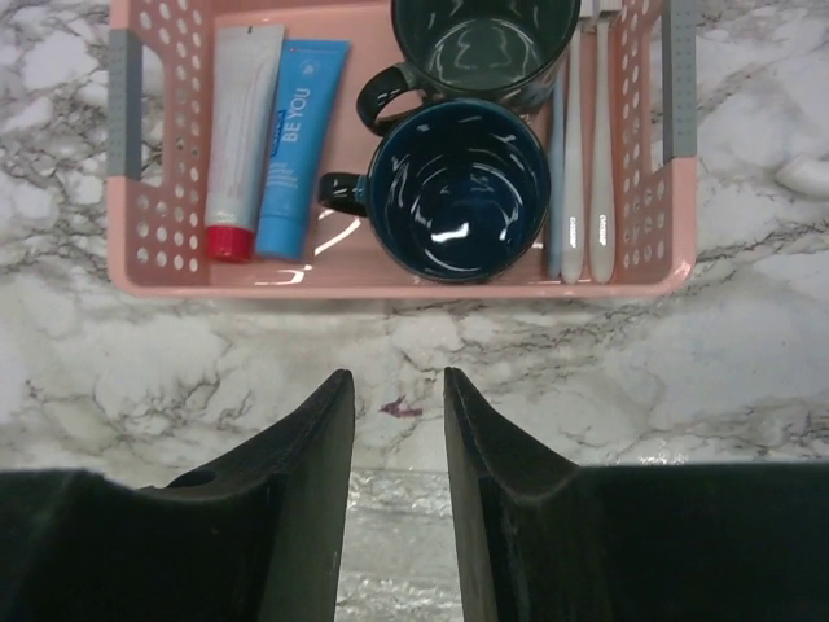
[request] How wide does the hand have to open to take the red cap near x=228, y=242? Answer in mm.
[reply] 27
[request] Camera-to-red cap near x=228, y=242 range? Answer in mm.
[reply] 314
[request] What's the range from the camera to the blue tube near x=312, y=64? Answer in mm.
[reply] 328
